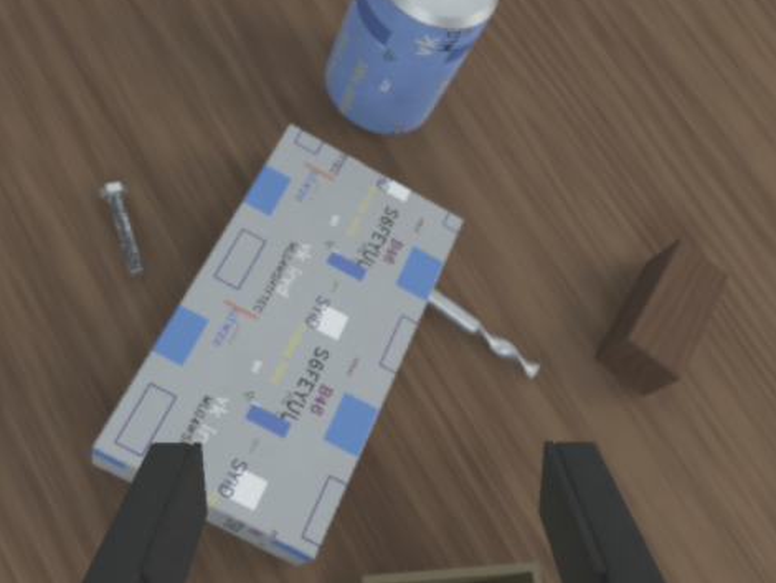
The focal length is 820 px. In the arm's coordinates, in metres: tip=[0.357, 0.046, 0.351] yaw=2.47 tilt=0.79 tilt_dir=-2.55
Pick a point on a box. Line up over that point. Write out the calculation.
Box: pixel (288, 344)
Going straight down, the gripper lands at: (219, 572)
Error right in the image ≈ 0.022 m
Error up in the image ≈ 0.108 m
Image right, in the arm's axes = (cos(yaw), sin(yaw)) = (cos(2.47), sin(2.47)) = (-0.783, 0.622)
Image up, in the arm's axes = (-sin(yaw), cos(yaw)) = (-0.622, -0.783)
Move = error right × image right + error up × image up = 0.022 × (-0.783, 0.622) + 0.108 × (-0.622, -0.783) = (-0.084, -0.071) m
New position = tip + move = (0.357, 0.046) + (-0.084, -0.071) = (0.273, -0.025) m
Length of the move = √((-0.084)² + (-0.071)²) = 0.110 m
Lined up before the move (within 0.02 m)? 0.110 ≥ 0.02, so no
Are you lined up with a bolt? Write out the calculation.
Bolt: pixel (123, 225)
Going straight down, the gripper lands at: (219, 572)
Error right in the image ≈ -0.065 m
Error up in the image ≈ 0.177 m
Image right, in the arm's axes = (cos(yaw), sin(yaw)) = (cos(2.47), sin(2.47)) = (-0.783, 0.622)
Image up, in the arm's axes = (-sin(yaw), cos(yaw)) = (-0.622, -0.783)
Move = error right × image right + error up × image up = -0.065 × (-0.783, 0.622) + 0.177 × (-0.622, -0.783) = (-0.059, -0.179) m
New position = tip + move = (0.357, 0.046) + (-0.059, -0.179) = (0.298, -0.133) m
Length of the move = √((-0.059)² + (-0.179)²) = 0.188 m
Lined up (within 0.02 m)? 0.188 ≥ 0.02, so no
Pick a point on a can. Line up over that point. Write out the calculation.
Can: pixel (410, 25)
Going straight down, the gripper lands at: (219, 572)
Error right in the image ≈ 0.068 m
Error up in the image ≈ 0.271 m
Image right, in the arm's axes = (cos(yaw), sin(yaw)) = (cos(2.47), sin(2.47)) = (-0.783, 0.622)
Image up, in the arm's axes = (-sin(yaw), cos(yaw)) = (-0.622, -0.783)
Move = error right × image right + error up × image up = 0.068 × (-0.783, 0.622) + 0.271 × (-0.622, -0.783) = (-0.222, -0.170) m
New position = tip + move = (0.357, 0.046) + (-0.222, -0.170) = (0.135, -0.124) m
Length of the move = √((-0.222)² + (-0.170)²) = 0.280 m
Lined up before the move (within 0.02 m)? 0.280 ≥ 0.02, so no
